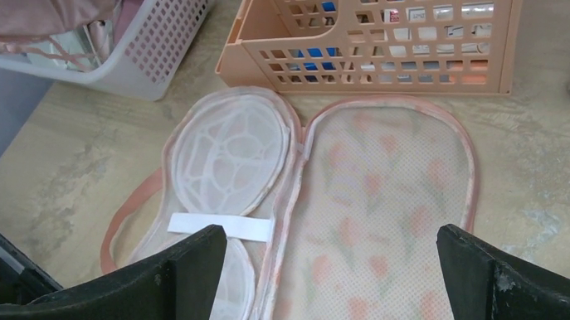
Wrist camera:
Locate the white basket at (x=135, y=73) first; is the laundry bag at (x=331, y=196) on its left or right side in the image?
right

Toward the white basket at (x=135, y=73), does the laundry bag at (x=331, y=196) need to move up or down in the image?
up

